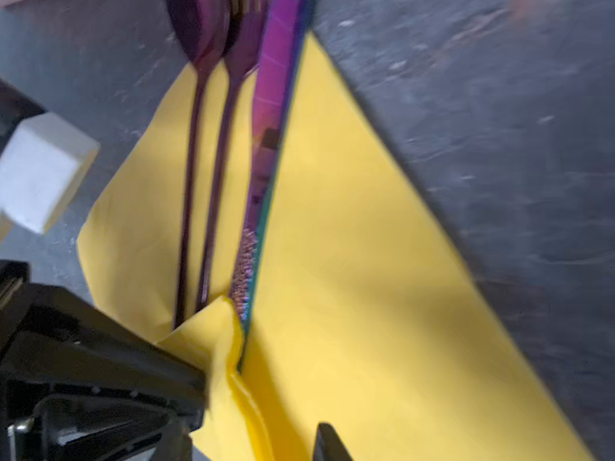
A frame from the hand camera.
please estimate depth for the surface at (557, 134)
Roughly is fine. Answer in a sentence.

The estimated depth of the surface at (557, 134) from the camera is 109 millimetres.

Is the surface at (75, 162) nearer the camera than the surface at (354, 177), or is it the reverse? Answer in a sentence.

In this photo, of the surface at (75, 162) and the surface at (354, 177), the one closer to the camera is the surface at (75, 162).

What depth does the camera see the surface at (425, 200) at? Roughly is fine. Answer in a sentence.

As far as I can tell, the surface at (425, 200) is 127 millimetres from the camera.

How far away from the viewer does the surface at (381, 71) sit? Roughly is fine. Answer in a sentence.

In this image, the depth of the surface at (381, 71) is roughly 132 millimetres.

More than 310 millimetres between the camera and the surface at (157, 78)? Return a boolean.

false

